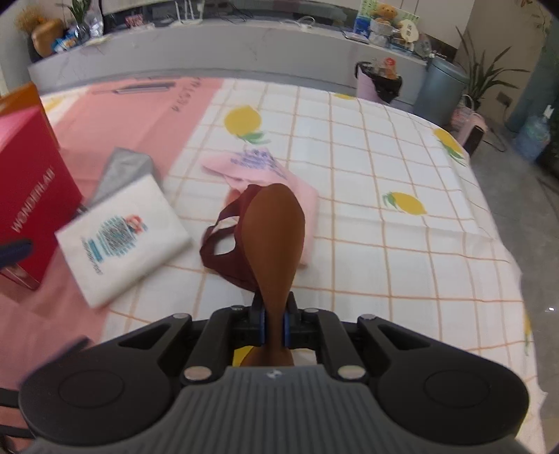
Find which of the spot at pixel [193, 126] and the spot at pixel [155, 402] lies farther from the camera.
the spot at pixel [193, 126]
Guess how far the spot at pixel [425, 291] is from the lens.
roughly 19.6 centimeters
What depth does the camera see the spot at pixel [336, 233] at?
roughly 22.2 centimeters
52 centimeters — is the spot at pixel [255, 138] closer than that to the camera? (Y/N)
Y
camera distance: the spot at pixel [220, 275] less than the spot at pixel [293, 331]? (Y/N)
N
